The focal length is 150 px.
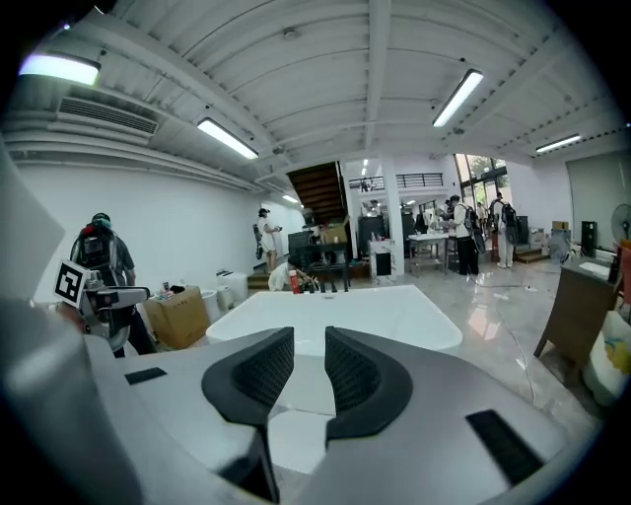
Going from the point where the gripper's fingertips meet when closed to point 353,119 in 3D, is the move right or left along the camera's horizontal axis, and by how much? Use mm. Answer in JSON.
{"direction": "right", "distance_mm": 653}

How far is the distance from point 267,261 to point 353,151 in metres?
3.127

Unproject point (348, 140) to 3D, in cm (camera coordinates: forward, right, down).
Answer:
(250.2, 69.4, -222.4)

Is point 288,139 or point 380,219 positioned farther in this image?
point 380,219

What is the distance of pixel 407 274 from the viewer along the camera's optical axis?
2759mm

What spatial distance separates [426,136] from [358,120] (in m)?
1.615

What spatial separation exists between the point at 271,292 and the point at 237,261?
7.903ft

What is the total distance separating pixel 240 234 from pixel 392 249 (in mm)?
3417

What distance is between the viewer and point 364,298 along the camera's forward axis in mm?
1065

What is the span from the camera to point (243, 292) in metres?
2.684

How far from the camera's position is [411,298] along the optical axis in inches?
36.39

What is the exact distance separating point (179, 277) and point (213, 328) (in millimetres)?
1848

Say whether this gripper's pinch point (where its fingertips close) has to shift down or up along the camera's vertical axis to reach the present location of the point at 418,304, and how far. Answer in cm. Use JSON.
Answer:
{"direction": "down", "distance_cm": 28.0}

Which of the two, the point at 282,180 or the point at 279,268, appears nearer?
the point at 279,268

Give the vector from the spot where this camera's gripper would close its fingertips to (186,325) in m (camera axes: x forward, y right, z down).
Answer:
(1.225, -1.469, 0.798)

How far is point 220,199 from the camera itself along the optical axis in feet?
9.528

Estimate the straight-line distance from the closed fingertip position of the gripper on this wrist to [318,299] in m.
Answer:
1.104

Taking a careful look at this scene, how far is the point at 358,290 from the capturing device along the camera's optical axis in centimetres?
120.9

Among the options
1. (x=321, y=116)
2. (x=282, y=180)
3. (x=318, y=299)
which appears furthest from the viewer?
(x=282, y=180)

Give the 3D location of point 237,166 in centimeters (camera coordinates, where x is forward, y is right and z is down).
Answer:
(279.7, -166.7, -190.5)

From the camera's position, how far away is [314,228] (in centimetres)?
398.5

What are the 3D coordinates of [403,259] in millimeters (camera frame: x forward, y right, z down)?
(2742, 1820, 136)

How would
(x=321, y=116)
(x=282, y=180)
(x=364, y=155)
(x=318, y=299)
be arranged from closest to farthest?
(x=318, y=299), (x=321, y=116), (x=364, y=155), (x=282, y=180)

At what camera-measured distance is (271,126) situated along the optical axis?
1.870 metres

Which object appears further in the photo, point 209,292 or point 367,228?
point 367,228

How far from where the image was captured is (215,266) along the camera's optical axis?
2.709 m

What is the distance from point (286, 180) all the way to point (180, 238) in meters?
2.798
